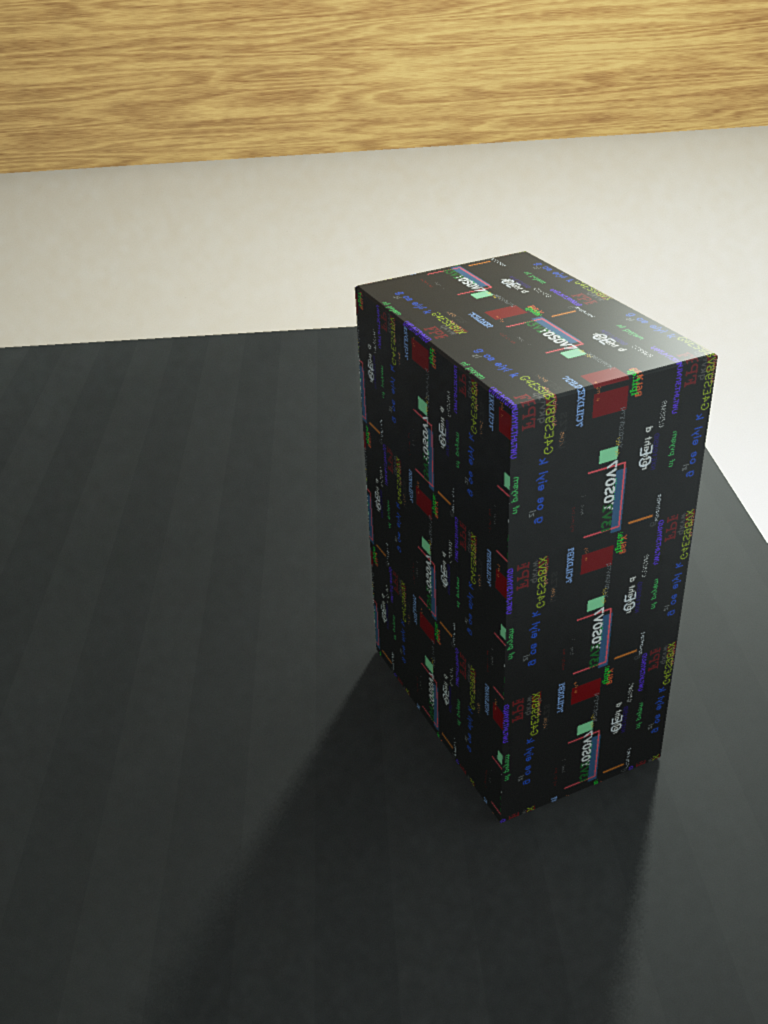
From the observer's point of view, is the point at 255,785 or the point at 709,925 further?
the point at 255,785

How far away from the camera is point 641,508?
309mm

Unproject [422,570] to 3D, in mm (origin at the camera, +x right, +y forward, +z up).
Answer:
(13, 360, -20)

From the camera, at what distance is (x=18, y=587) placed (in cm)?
48.4

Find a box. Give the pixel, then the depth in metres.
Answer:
[529,516], 0.291 metres

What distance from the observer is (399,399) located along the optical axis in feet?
1.110

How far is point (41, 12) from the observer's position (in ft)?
10.757

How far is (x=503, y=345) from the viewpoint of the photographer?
0.302m

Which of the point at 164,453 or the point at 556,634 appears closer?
the point at 556,634

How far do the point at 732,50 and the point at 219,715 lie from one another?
3709 millimetres

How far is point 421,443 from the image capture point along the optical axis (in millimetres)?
331

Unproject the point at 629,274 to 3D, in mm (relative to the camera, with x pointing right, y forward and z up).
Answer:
(587, 2479, 568)

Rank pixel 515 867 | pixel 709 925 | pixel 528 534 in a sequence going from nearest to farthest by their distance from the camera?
pixel 528 534
pixel 709 925
pixel 515 867

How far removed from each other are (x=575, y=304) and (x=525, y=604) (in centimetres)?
9.6

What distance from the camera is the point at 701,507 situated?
516mm

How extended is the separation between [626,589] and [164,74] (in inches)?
137.79

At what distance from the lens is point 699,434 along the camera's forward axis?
0.304 m

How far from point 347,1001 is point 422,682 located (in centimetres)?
12.1
